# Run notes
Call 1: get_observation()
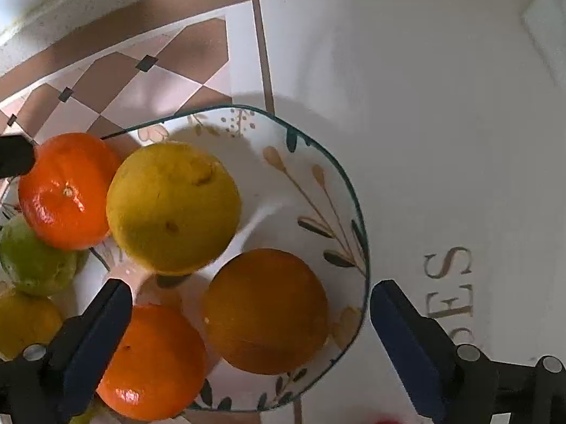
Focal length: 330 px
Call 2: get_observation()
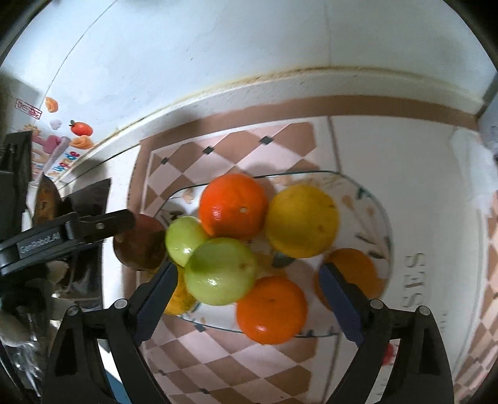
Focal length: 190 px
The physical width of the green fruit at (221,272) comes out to 50 mm.
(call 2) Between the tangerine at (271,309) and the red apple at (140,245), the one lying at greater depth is the red apple.
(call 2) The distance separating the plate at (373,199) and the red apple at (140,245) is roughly 226 mm.
